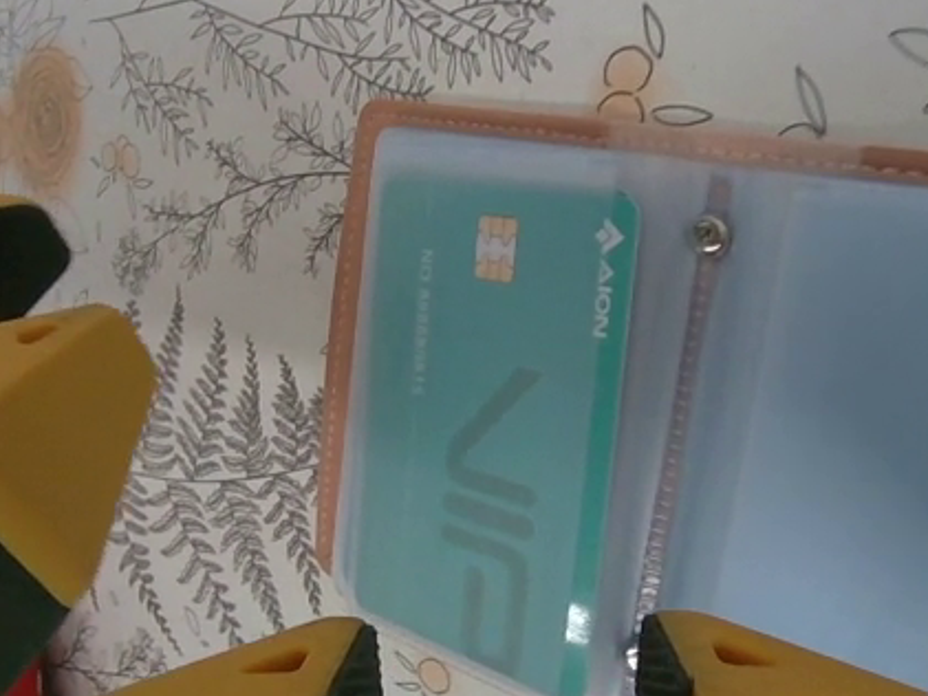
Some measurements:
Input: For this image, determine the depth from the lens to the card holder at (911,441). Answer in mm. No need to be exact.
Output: 119 mm
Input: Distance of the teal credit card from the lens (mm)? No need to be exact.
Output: 153 mm
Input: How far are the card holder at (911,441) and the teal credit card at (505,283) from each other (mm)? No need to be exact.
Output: 69 mm
